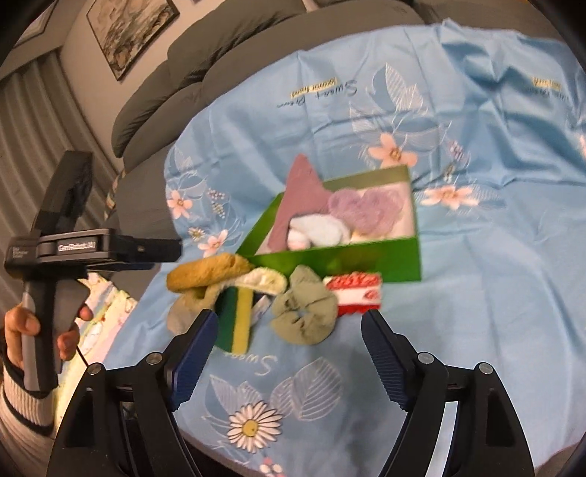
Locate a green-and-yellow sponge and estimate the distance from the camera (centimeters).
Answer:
[237, 316], 27.5 centimeters

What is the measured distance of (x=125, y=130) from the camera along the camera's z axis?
79.6cm

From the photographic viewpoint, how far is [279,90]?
422 mm

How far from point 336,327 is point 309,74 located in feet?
1.515

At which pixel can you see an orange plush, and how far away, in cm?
[207, 273], 25.5 cm

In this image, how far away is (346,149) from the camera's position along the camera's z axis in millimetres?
409

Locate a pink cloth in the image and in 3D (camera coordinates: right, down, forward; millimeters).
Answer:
(300, 193), at (11, -65, 330)

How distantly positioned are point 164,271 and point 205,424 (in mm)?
461

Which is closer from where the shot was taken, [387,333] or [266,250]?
[387,333]

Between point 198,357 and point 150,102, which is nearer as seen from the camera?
point 198,357

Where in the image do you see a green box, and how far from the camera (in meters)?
(337, 260), 0.273 meters

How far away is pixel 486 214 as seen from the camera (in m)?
0.271

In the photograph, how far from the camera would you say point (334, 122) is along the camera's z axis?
397mm

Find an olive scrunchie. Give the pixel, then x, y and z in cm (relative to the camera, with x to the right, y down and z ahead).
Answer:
(304, 312), at (1.4, 9.1, 27.2)

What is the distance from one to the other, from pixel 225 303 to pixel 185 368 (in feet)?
0.750

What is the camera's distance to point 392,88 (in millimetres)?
319

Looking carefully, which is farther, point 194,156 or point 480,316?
point 194,156

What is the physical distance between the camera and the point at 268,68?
44.2 cm

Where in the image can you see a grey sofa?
[218, 51]

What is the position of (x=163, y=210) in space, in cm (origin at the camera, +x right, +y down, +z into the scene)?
(-42.8, -9.7, 67.0)

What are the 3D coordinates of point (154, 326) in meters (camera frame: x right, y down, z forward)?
(-0.309, 0.191, 0.416)

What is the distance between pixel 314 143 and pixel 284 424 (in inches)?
18.02

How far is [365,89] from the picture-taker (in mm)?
344
